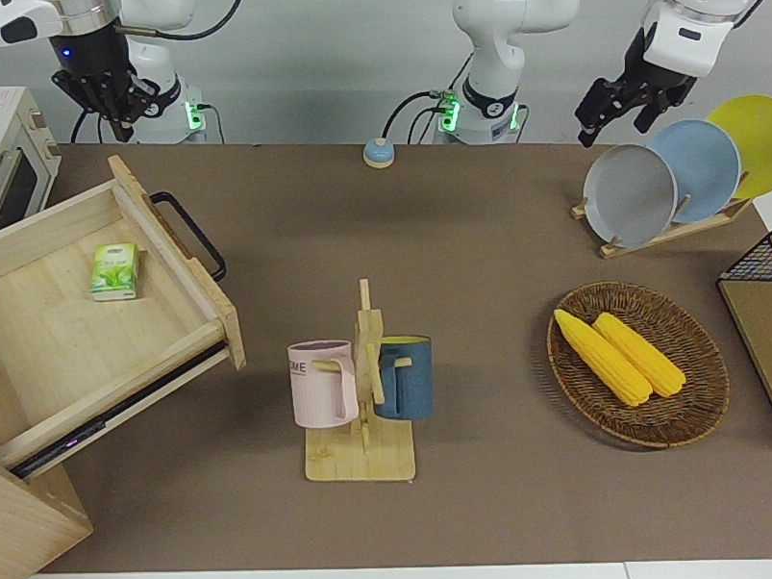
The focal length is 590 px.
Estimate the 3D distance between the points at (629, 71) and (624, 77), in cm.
1.0
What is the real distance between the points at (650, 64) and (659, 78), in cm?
1.9
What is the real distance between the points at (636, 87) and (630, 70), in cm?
2.4
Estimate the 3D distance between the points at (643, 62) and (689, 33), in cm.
7.3
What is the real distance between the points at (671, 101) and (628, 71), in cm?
11.8
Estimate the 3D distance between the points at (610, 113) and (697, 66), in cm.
14.0
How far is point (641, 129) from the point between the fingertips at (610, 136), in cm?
4.5
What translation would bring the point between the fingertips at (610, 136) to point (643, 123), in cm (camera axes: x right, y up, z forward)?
4.4, 1.7, -0.2
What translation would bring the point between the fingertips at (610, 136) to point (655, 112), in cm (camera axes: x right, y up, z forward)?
4.8, 2.7, -2.3
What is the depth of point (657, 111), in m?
0.77
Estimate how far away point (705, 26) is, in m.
0.61
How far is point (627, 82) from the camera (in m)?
0.70
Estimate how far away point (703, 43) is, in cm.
60.1
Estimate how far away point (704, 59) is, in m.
0.60
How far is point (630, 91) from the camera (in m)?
0.71
